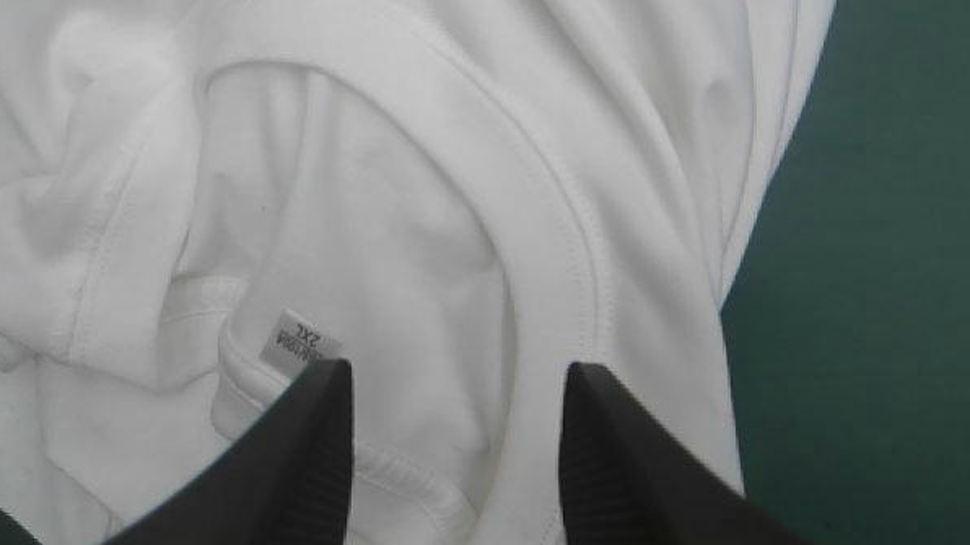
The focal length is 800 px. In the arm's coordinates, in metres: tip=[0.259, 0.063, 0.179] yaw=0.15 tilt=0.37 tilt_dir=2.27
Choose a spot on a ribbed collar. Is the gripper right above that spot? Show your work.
Ribbed collar: pixel (565, 212)
Going straight down, the gripper lands at: (524, 310)
Offset right in the picture ≈ 0.014 m
Offset up in the picture ≈ 0.029 m
Picture right, in the arm's axes = (cos(yaw), sin(yaw)) = (cos(0.15), sin(0.15)) = (0.989, 0.149)
Picture up, in the arm's axes = (-sin(yaw), cos(yaw)) = (-0.149, 0.989)
Move = offset right × picture right + offset up × picture up = 0.014 × (0.989, 0.149) + 0.029 × (-0.149, 0.989) = (0.010, 0.031) m
Target = tip + move = (0.259, 0.063) + (0.010, 0.031) = (0.269, 0.094) m
Length of the move = √(0.010² + 0.031²) = 0.033 m
Lined up (within 0.02 m)? 0.033 ≥ 0.02, so no
